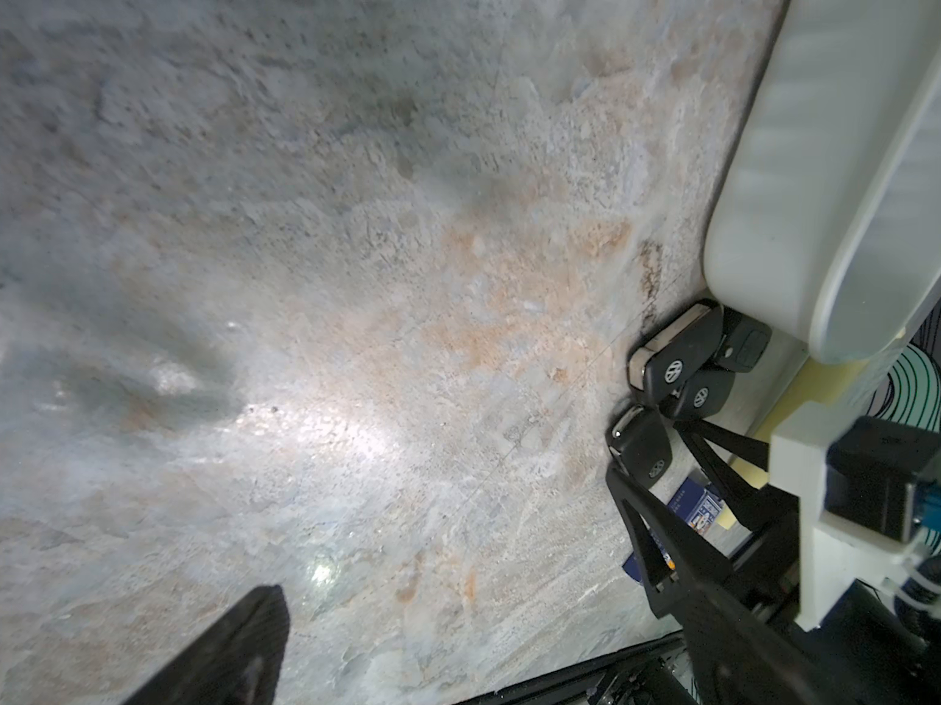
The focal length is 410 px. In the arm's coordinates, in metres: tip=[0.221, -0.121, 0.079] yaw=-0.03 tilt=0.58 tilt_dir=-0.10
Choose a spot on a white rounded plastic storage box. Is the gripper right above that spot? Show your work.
White rounded plastic storage box: at (905, 89)
Spot straight below the gripper: (374, 433)
Gap right in the image ≈ 0.168 m
Gap up in the image ≈ 0.099 m
Image right, in the arm's axes = (cos(yaw), sin(yaw)) = (cos(-0.03), sin(-0.03)) = (1.000, -0.030)
Image up, in the arm's axes = (-sin(yaw), cos(yaw)) = (0.030, 1.000)
Move = gap right × image right + gap up × image up = 0.168 × (1.000, -0.030) + 0.099 × (0.030, 1.000) = (0.171, 0.094) m
Goal = tip + move = (0.221, -0.121) + (0.171, 0.094) = (0.392, -0.027) m
Length of the move = √(0.171² + 0.094²) = 0.195 m
Lined up (within 0.02 m)? 0.195 ≥ 0.02, so no
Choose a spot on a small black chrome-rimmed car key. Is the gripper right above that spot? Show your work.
Small black chrome-rimmed car key: at (637, 437)
Spot straight below the gripper: (374, 433)
Gap right in the image ≈ 0.144 m
Gap up in the image ≈ -0.056 m
Image right, in the arm's axes = (cos(yaw), sin(yaw)) = (cos(-0.03), sin(-0.03)) = (1.000, -0.030)
Image up, in the arm's axes = (-sin(yaw), cos(yaw)) = (0.030, 1.000)
Move = gap right × image right + gap up × image up = 0.144 × (1.000, -0.030) + (-0.056) × (0.030, 1.000) = (0.142, -0.060) m
Goal = tip + move = (0.221, -0.121) + (0.142, -0.060) = (0.363, -0.181) m
Length of the move = √(0.142² + (-0.060)²) = 0.154 m
Lined up (within 0.02 m)? 0.154 ≥ 0.02, so no
